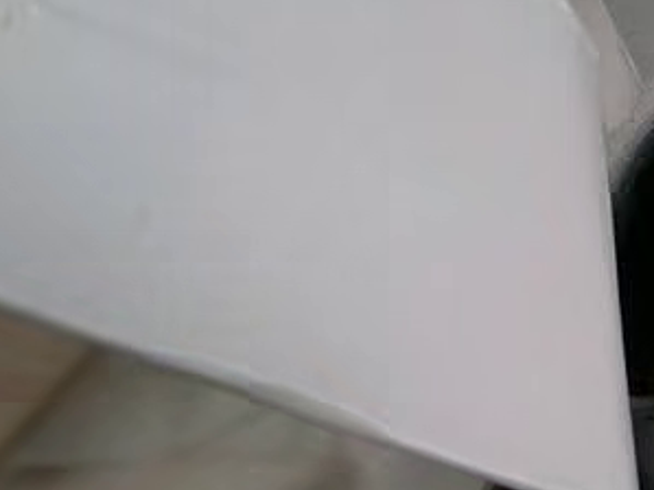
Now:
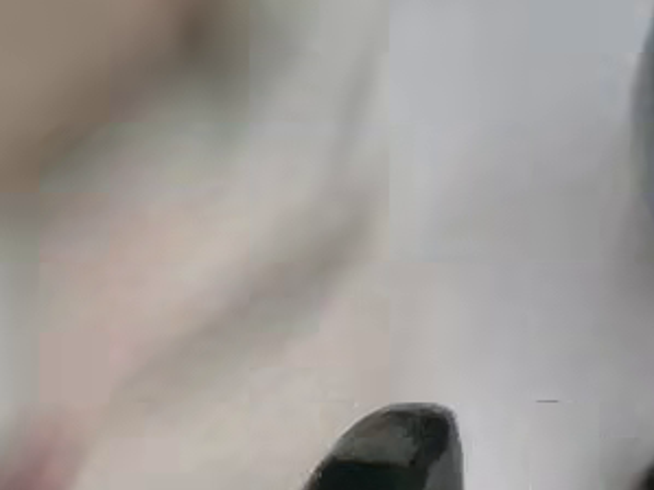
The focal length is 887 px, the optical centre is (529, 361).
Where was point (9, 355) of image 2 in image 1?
out of view
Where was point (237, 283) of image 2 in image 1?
out of view
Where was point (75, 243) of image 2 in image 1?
out of view
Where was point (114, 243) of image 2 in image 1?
out of view
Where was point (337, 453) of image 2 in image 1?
on the gripper
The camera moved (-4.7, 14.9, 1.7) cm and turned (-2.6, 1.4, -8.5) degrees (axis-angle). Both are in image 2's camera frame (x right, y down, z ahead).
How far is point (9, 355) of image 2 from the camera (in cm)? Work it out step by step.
Same point in image 1: out of view, so can't triangulate
Depth by eye: about 75.7 cm
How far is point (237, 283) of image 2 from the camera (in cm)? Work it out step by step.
Same point in image 1: out of view, so can't triangulate
Depth by eye: about 74.5 cm
